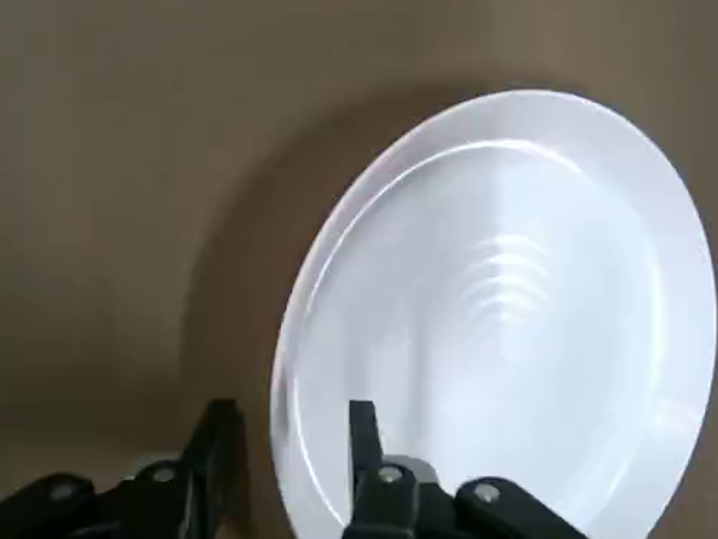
Operator: Say which is nearer to the lens: the plate at pixel (508, 328) or the spot at pixel (49, 307). Answer in a sentence.
Robot: Of the spot at pixel (49, 307) and the plate at pixel (508, 328), the one nearer the lens is the spot at pixel (49, 307).
Operator: How far back from the lens is the spot at pixel (644, 184)? Answer in a sentence.
Robot: Along the camera's viewing axis, the spot at pixel (644, 184) is 0.204 m out.
Operator: For the log: distance between the spot at pixel (257, 152) and the spot at pixel (565, 287)? Answer in a sentence.
Robot: The spot at pixel (565, 287) lies at a distance from the spot at pixel (257, 152) of about 0.119 m.
Operator: How far is the plate at pixel (508, 328) to the spot at pixel (644, 184)? Answer in a sentence.
Robot: A string stretched from the plate at pixel (508, 328) to the spot at pixel (644, 184) would measure 0.073 m.
Operator: From this vantage point, how far off is the spot at pixel (311, 197)? Answer in a sentence.
Robot: The picture puts the spot at pixel (311, 197) at a depth of 0.169 m.
Operator: Ranking the spot at pixel (73, 433) and the spot at pixel (565, 287) by distance from the camera, which comes out farther? Answer in a sentence.
Robot: For the spot at pixel (73, 433) versus the spot at pixel (565, 287), the deeper object is the spot at pixel (565, 287).
Operator: Camera-to-spot at pixel (323, 384) range? Answer in a sentence.
Robot: Looking through the camera, the spot at pixel (323, 384) is about 0.167 m away.
Operator: What distance is there between the spot at pixel (49, 307) and the spot at pixel (73, 433)? Answer in a sentence.
Robot: The Euclidean distance from the spot at pixel (49, 307) to the spot at pixel (73, 433) measures 0.035 m.
